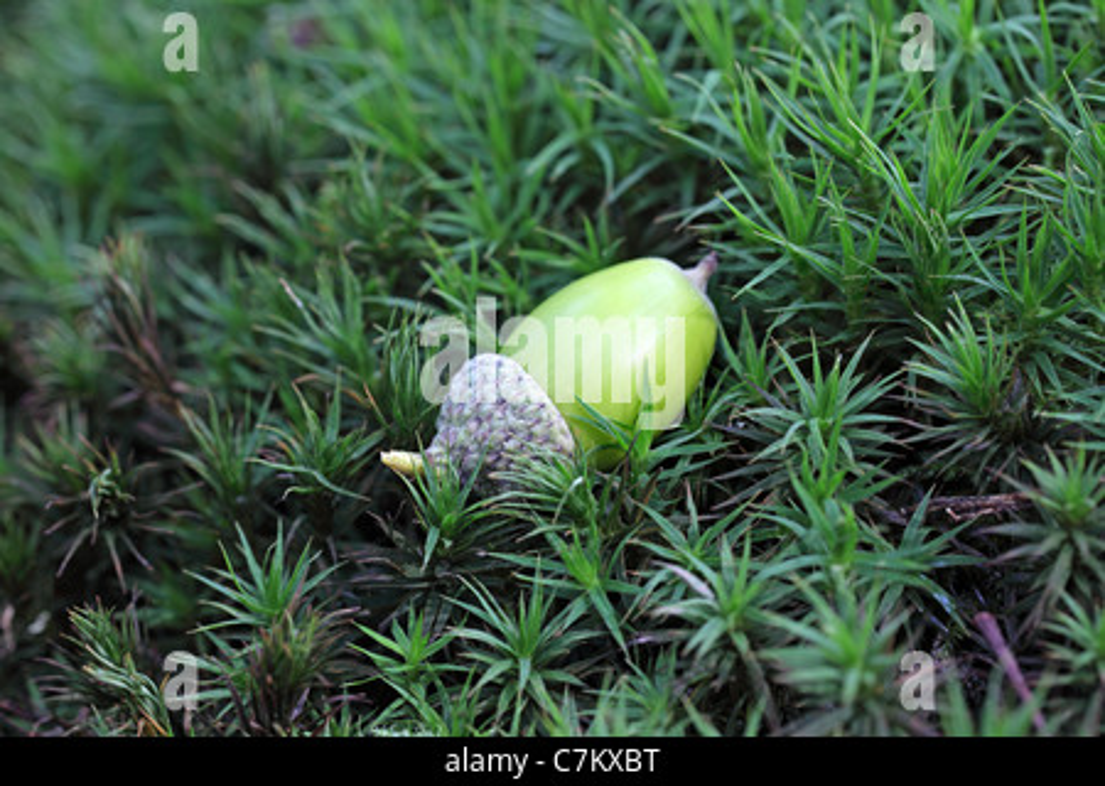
the acorn at pixel <578, 372> z distance from camera: 15.0 centimetres
the acorn cap z distance from camera: 14.8 centimetres
the spot at pixel <877, 13> z distance from camera: 17.0 centimetres
the spot at pixel <708, 607> z distance from camera: 13.7 centimetres
the spot at pixel <310, 111> z distance from camera: 19.6 centimetres
